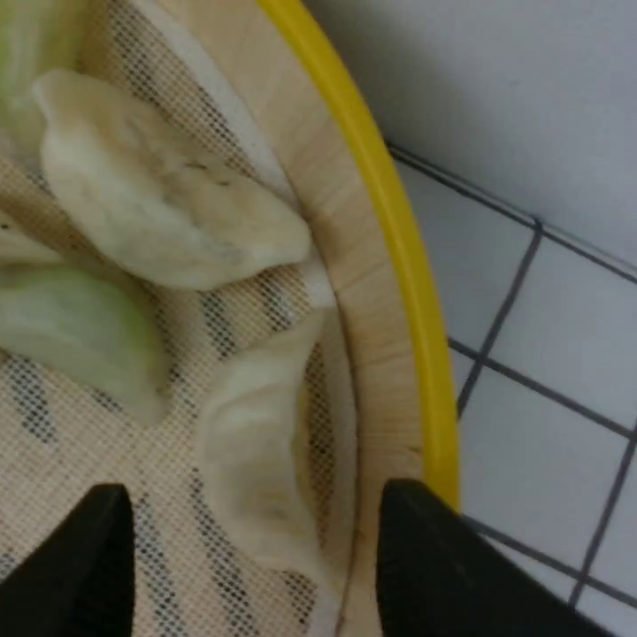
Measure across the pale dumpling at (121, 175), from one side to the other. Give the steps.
Actual size ≈ 4.9 cm
Edges: (48, 122), (256, 273)
Size in pixels = √((256 − 48)² + (273 − 122)²) = 257 px
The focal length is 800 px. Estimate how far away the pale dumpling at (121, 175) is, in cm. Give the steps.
Distance from the camera = focal length × actual size / size in pixels = 800 × 4.9 / 257 = 15.3 cm
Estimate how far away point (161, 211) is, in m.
0.153
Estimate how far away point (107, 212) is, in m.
0.156
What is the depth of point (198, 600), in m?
0.164
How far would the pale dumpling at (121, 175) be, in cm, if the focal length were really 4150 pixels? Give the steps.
Distance from the camera = focal length × actual size / size in pixels = 4150 × 4.9 / 257 = 79.1 cm
